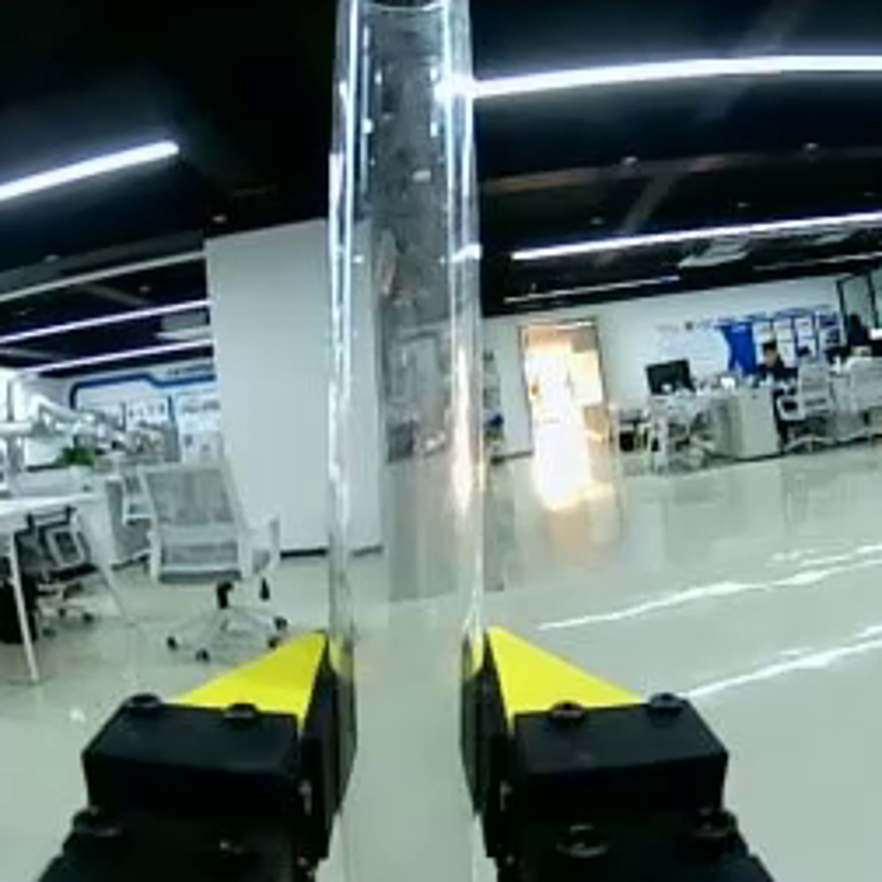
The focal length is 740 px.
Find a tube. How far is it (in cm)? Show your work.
Position in the image: (407, 236)
Edges: (330, 546), (481, 546)
Size in pixels = 481 - 330 = 151 px
Physical size ≈ 2.1 cm
Distance from the camera = focal length × physical size / size in pixels = 740 × 2.1 / 151 = 10.3 cm
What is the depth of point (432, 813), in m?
0.09
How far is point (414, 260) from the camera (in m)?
0.10
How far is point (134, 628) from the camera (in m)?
3.47
